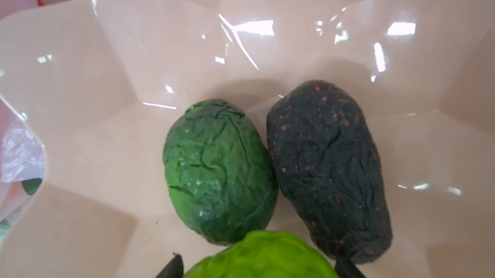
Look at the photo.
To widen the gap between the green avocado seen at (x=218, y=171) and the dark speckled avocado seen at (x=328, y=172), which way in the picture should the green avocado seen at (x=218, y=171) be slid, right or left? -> left
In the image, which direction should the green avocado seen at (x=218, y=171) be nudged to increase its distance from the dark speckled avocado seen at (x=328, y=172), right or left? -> left
